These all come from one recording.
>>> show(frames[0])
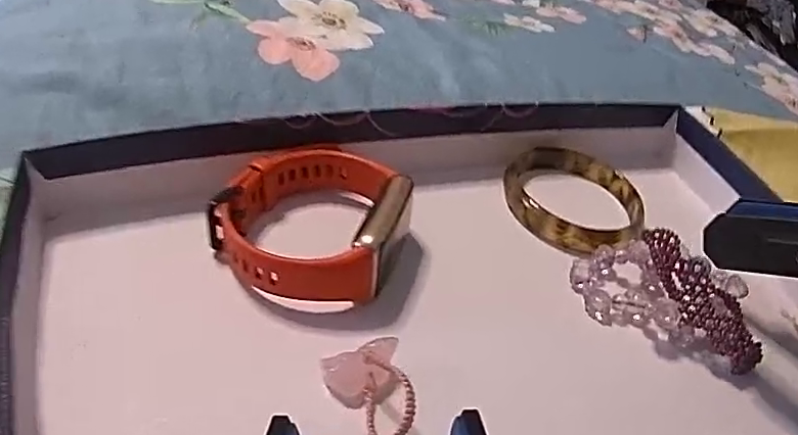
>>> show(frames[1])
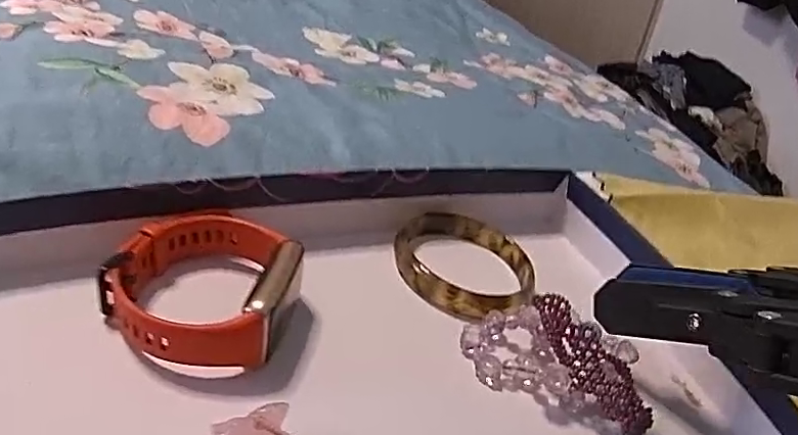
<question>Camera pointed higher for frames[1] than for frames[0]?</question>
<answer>yes</answer>
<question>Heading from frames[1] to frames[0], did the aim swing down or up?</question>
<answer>down</answer>
